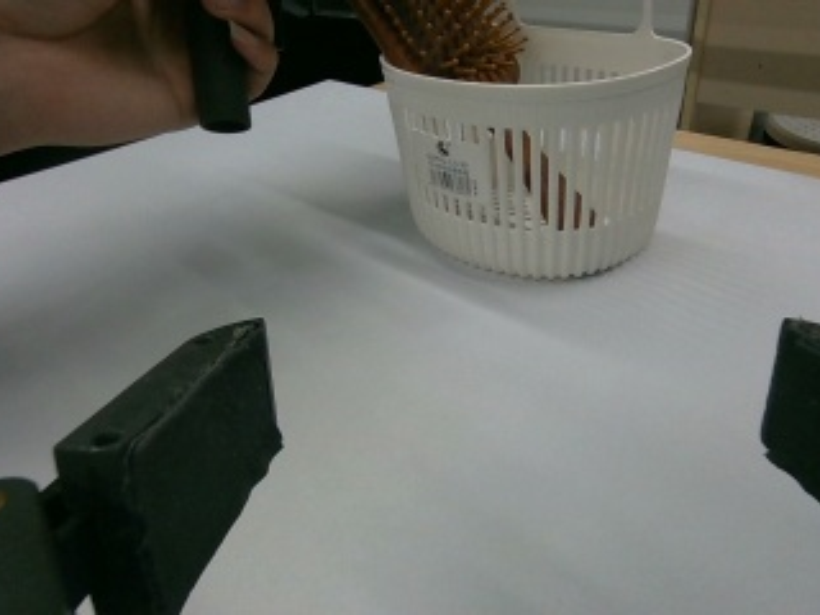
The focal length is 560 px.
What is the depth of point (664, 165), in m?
0.282
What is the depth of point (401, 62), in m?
0.292
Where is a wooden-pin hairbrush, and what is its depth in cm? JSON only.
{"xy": [447, 39], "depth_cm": 29.4}
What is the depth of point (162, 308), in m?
0.297
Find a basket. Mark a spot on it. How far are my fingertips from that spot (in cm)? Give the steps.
Where the fingertips would meet: pixel (511, 339), depth ≈ 11.2 cm
Basket: pixel (534, 157), depth ≈ 25.0 cm
Forward = object depth − fingertip depth = 25.0 − 11.2 = 13.8 cm
Right of the fingertips ≈ 2.1 cm
Down from the fingertips ≈ -7.3 cm
Total distance = √(forward² + right² + down²) = √(13.8² + 2.1² + (-7.3)²) = 15.8 cm
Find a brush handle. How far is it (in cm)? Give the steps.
Location: (219, 65)
Opposite edges: (194, 69), (244, 63)
Span in the image = √((244 − 194)² + (69 − 63)²) = 50 px
Physical span ≈ 2.3 cm
Depth = focal length × physical span ÷ span in the image = 560 × 2.3 ÷ 50 = 25.8 cm
